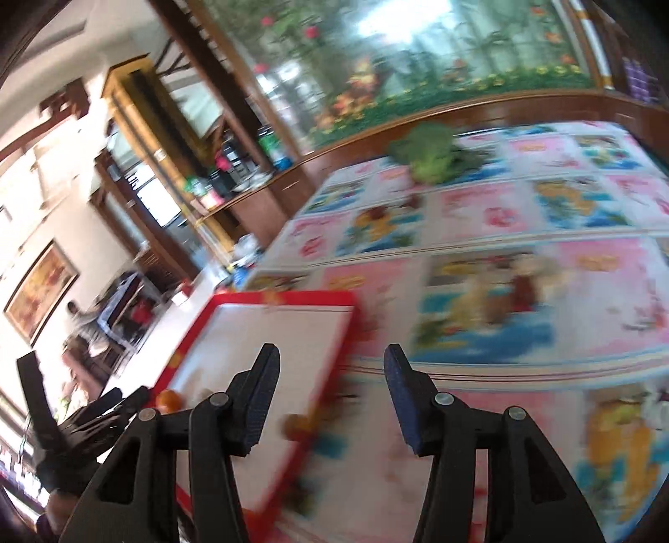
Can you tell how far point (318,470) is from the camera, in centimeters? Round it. 16
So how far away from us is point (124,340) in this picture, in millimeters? 2655
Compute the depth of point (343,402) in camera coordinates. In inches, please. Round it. 8
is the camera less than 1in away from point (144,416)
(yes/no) No.
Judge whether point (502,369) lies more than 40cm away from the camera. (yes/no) No.
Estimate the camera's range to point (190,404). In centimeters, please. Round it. 26
